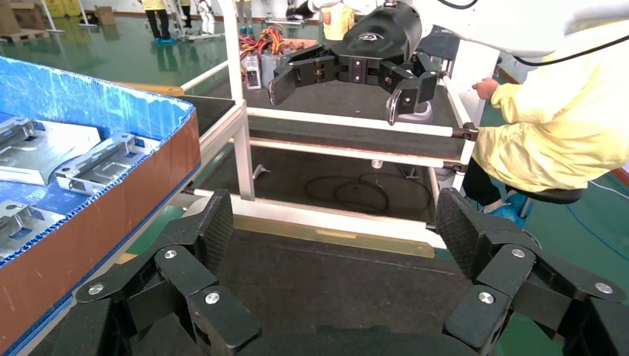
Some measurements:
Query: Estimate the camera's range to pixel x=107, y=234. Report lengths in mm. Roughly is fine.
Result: 277 millimetres.
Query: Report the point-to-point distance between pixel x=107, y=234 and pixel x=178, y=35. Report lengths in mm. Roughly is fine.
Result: 4878 millimetres.
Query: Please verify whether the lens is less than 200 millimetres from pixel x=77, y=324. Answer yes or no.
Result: Yes.
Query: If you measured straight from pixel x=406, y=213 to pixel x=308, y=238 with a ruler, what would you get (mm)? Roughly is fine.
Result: 840 millimetres.
